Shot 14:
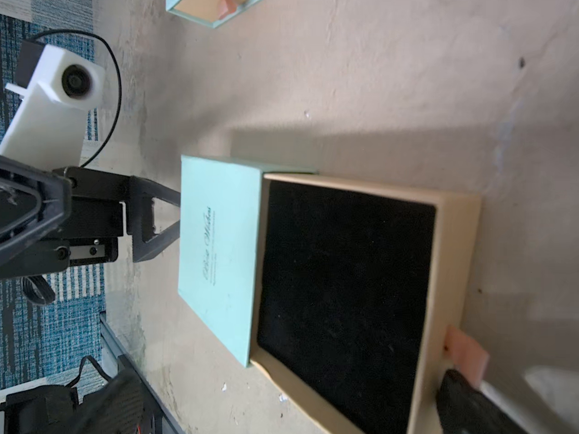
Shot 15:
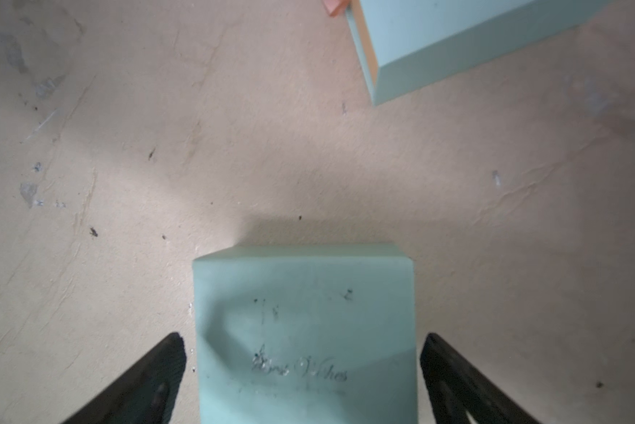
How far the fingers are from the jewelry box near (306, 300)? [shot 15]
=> 0.8 inches
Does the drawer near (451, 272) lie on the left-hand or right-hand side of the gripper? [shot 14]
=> right
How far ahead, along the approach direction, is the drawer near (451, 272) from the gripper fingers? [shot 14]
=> 0.5 inches
